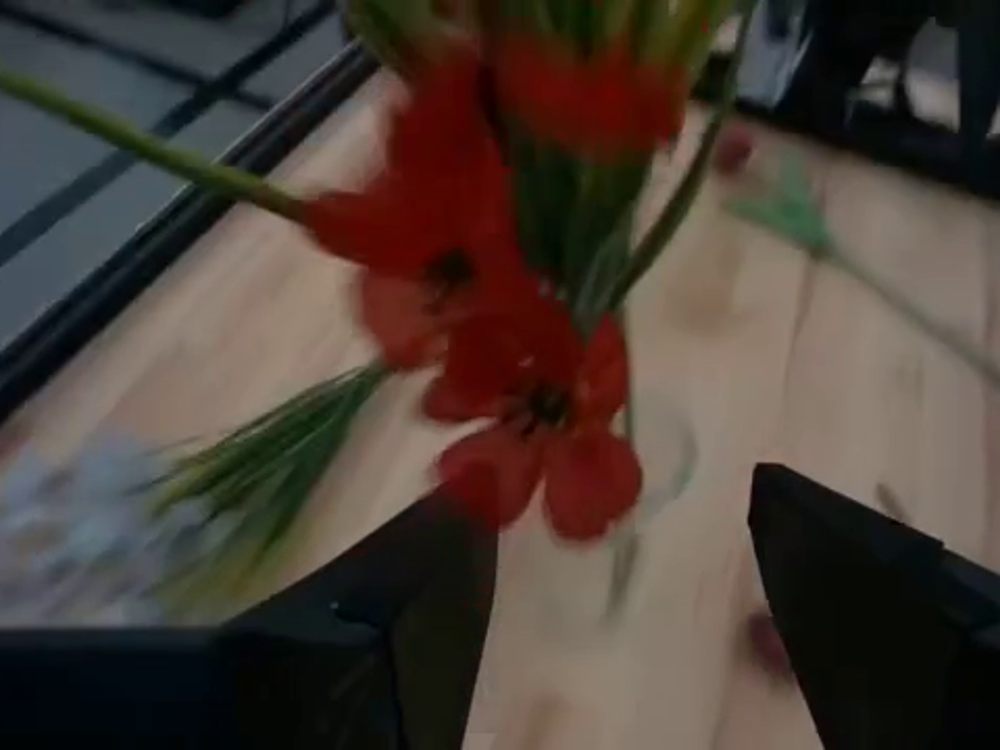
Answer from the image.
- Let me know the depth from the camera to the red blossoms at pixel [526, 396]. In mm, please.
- Roughly 116 mm.
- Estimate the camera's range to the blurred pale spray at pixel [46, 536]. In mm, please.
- Roughly 289 mm.
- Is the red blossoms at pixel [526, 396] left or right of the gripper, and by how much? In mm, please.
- Left: 18 mm.
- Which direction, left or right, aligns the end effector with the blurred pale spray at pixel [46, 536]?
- Left.
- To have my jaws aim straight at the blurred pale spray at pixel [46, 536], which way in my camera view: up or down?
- Down.
